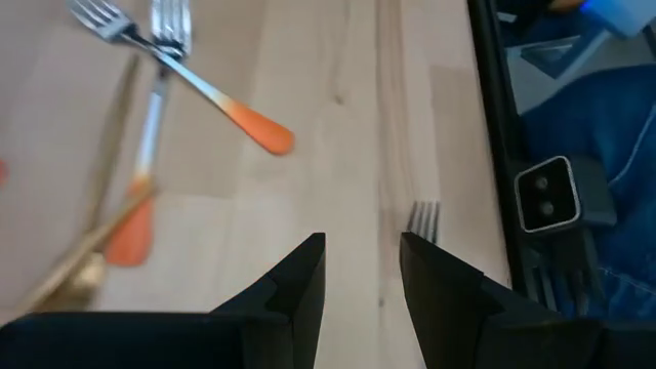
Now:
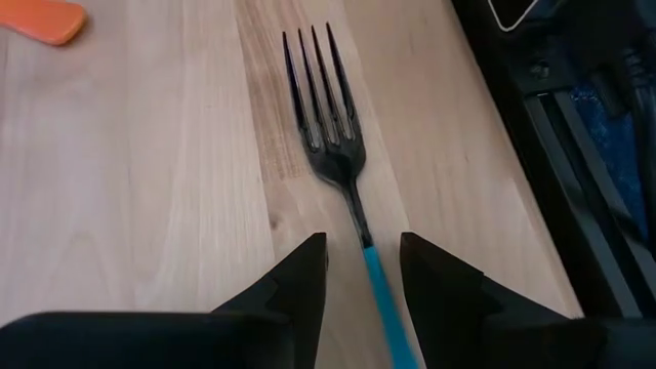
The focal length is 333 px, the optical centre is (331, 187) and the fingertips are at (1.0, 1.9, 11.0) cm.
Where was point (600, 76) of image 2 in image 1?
[564, 275]
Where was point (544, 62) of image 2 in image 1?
[538, 250]
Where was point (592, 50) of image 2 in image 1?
[563, 262]
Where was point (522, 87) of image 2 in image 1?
[524, 260]
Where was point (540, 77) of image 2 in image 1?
[534, 257]
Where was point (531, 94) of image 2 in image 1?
[528, 266]
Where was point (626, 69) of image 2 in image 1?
[578, 282]
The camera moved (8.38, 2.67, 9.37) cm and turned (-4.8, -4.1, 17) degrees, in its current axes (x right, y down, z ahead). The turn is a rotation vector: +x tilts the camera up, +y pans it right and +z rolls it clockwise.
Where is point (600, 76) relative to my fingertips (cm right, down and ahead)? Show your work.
Same point in image 1: (564, 275)
Lens distortion: small
With the camera's turn undone = (564, 275) rotated by (4.8, 4.1, -17) degrees = (611, 172)
Disparity in y = 172 − 76 = 96 px
Pixels from centre = 172 − 187 = -15 px
Depth = (focal length × move down − pixels from centre × move ahead) ÷ disparity = (333 × 2.67 − (-15) × 9.37) ÷ 96 = (889.11 − (-140.55)) ÷ 96 = 1029.66 ÷ 96 = 10.7 cm
Right of the camera ≈ 8.8 cm
Down from the camera ≈ -3.6 cm
Offset = (right, down, depth) − fingertips = (8.8, -3.6, 10.7) − (1.0, 1.9, 11.0) = (7.8, -5.5, -0.3) cm
Would closing now pinch that exact spot? no
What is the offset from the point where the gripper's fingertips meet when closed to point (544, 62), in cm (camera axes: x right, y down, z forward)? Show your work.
Same point in image 1: (538, 250)
Lens distortion: small
With the camera's turn undone = (538, 250) rotated by (4.8, 4.1, -17) degrees = (577, 155)
Disparity in y = 155 − 62 = 93 px
Pixels from centre = 155 − 187 = -32 px
Depth = (focal length × move down − pixels from centre × move ahead) ÷ disparity = (333 × 2.67 − (-32) × 9.37) ÷ 93 = (889.11 − (-299.84)) ÷ 93 = 1188.95 ÷ 93 = 12.8 cm
Right of the camera = (x − centre x) × depth ÷ focal length = (544 − 331) × 12.8 ÷ 333 = 8.2 cm
Down from the camera = (y − centre y) × depth ÷ focal length = (62 − 187) × 12.8 ÷ 333 = -4.8 cm
Offset = (right, down, depth) − fingertips = (8.2, -4.8, 12.8) − (1.0, 1.9, 11.0) = (7.2, -6.7, 1.8) cm
Would closing now pinch that exact spot? no
